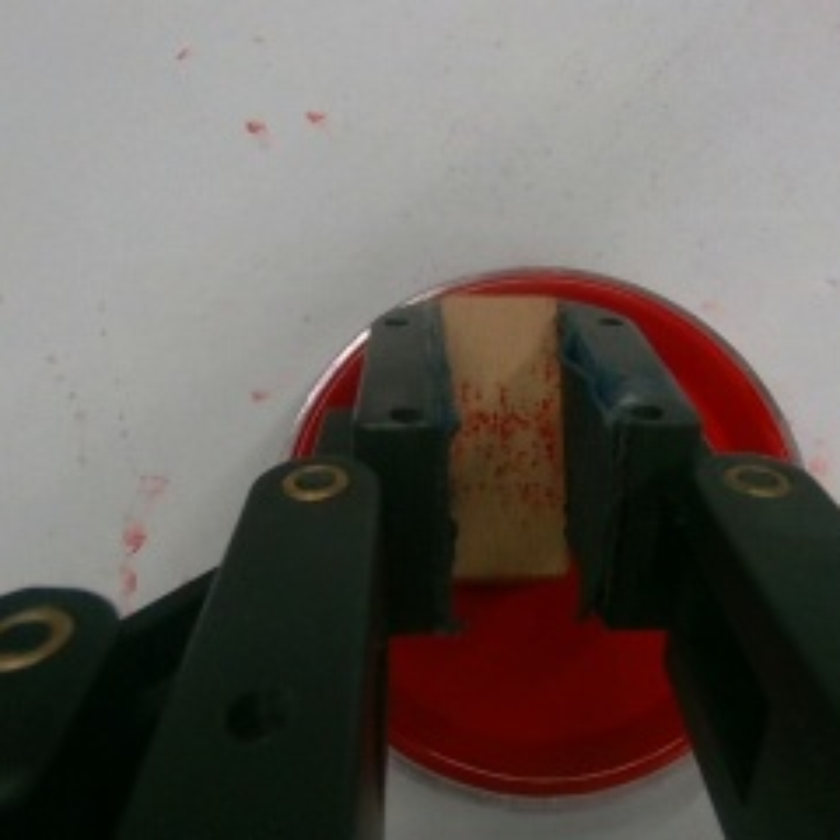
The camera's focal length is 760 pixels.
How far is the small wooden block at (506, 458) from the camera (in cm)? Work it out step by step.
Physical span ≈ 3.8 cm
Opposite edges: (498, 300), (513, 579)
Span in the image = sqrt((513 - 498)^2 + (579 - 300)^2) = 279 px
Distance from the camera = focal length * physical span / span in the image = 760 * 3.8 / 279 = 10.4 cm
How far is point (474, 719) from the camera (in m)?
0.106
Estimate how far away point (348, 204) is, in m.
0.141
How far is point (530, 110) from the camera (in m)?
0.142
